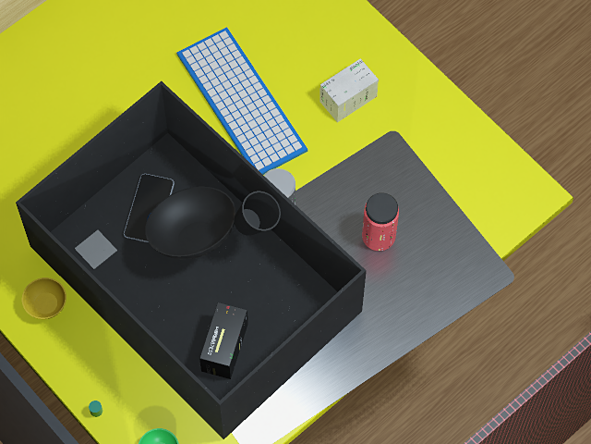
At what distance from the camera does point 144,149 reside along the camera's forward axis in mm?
3816

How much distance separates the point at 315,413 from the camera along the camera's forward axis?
3.584 m

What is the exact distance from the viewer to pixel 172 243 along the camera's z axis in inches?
144.19

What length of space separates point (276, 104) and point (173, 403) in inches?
28.35

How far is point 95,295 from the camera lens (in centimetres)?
355.9

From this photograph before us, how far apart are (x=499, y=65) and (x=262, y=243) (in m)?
1.326

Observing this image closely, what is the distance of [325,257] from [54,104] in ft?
2.430

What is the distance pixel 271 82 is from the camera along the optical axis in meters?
3.906

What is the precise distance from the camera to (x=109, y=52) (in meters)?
3.937

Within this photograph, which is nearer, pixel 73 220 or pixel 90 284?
pixel 90 284

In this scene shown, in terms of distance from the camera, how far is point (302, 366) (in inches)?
142.74

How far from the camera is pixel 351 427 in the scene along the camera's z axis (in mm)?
4373

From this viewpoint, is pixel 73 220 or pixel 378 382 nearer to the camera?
pixel 73 220

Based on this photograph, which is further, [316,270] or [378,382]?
[378,382]

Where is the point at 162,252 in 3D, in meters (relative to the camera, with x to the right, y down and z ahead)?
(-0.273, 0.061, 3.588)

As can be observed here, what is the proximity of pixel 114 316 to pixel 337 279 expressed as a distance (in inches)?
18.42

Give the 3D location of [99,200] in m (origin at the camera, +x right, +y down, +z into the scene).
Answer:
(-0.423, -0.047, 3.779)
